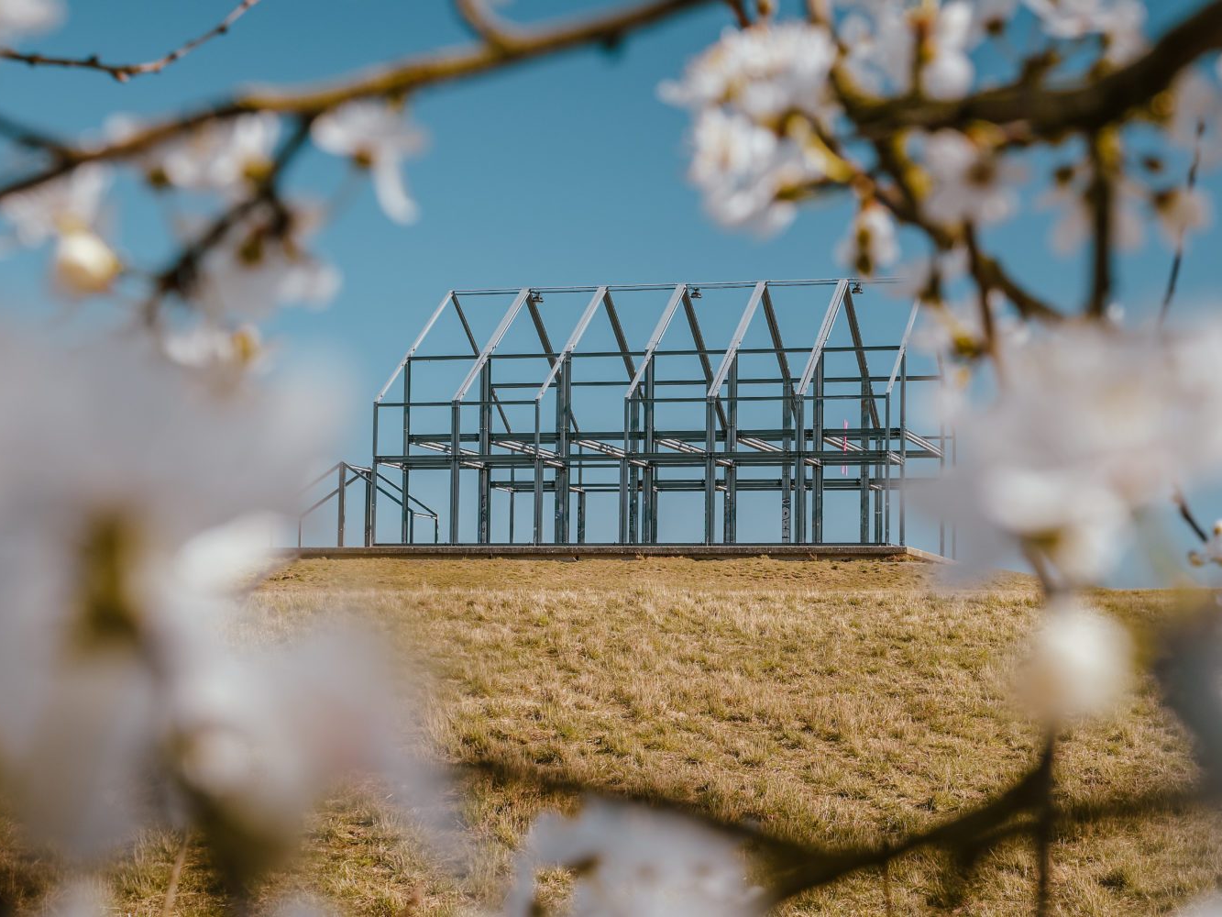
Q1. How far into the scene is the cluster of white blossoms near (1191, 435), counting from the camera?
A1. 20.3 centimeters or so.

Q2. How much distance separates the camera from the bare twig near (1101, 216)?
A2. 27.4 centimeters from the camera.

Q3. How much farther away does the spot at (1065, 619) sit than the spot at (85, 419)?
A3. It's 9.8 centimeters deeper.

